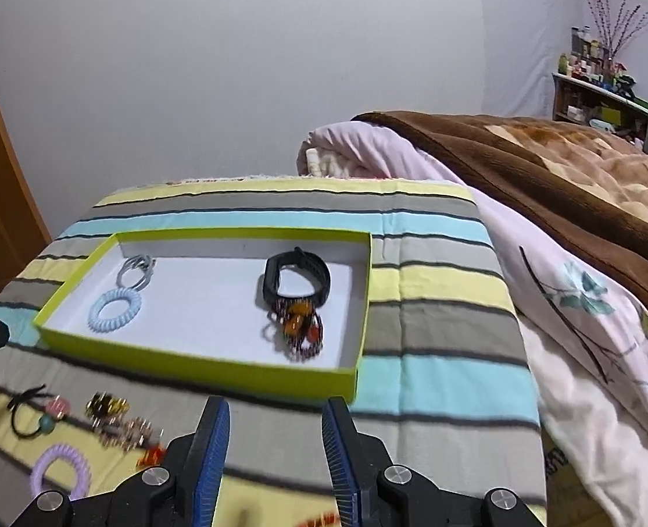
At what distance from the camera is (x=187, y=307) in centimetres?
29.0

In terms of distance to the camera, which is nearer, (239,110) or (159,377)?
(159,377)

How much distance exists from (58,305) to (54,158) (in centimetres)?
121.4

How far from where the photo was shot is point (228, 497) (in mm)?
160

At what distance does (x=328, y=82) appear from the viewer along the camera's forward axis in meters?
1.334

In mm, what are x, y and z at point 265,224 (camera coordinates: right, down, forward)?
(-65, -45, 402)

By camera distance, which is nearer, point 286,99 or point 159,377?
point 159,377

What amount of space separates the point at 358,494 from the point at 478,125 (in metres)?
0.861

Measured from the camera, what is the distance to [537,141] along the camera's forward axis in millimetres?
765

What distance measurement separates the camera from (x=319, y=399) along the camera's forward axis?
21.0 cm

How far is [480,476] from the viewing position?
6.40 inches

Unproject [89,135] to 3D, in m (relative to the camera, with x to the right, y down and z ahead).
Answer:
(-0.856, -0.530, 1.089)

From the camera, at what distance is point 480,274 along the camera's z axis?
30.7 centimetres

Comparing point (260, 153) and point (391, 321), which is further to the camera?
point (260, 153)

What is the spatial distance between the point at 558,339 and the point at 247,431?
380 millimetres

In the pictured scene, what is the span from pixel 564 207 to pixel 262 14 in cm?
118.7

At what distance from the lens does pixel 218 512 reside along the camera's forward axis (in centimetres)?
15.3
